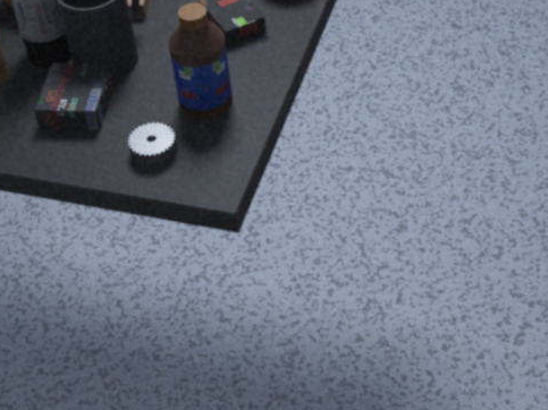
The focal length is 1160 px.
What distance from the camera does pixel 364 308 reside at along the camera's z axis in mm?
2053

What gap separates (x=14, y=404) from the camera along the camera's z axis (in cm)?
196.1

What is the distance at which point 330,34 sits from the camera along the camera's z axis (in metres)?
2.590

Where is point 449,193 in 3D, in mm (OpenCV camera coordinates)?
(335, -23, 2231)

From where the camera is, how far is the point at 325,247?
2158 mm

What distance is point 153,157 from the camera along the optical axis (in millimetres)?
1230

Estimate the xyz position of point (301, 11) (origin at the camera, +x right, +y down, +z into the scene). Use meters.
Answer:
(0.033, -0.235, 1.408)

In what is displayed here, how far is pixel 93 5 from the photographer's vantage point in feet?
4.443

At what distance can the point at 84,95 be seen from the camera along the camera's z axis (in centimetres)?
128.5

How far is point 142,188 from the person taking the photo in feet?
3.999

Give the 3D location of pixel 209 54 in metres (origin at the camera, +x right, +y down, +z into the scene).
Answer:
(-0.069, -0.160, 1.224)

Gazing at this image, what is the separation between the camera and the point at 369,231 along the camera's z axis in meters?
2.177
